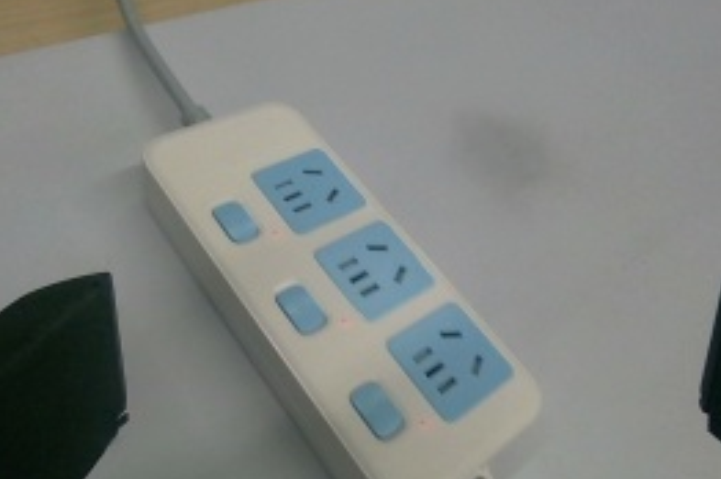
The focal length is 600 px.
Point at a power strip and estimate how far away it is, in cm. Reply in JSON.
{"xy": [403, 389], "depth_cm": 19.2}
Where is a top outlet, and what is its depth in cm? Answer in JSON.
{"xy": [312, 191], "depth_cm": 23.1}
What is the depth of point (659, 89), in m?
0.39
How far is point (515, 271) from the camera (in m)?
0.27
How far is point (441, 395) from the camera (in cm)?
19.4
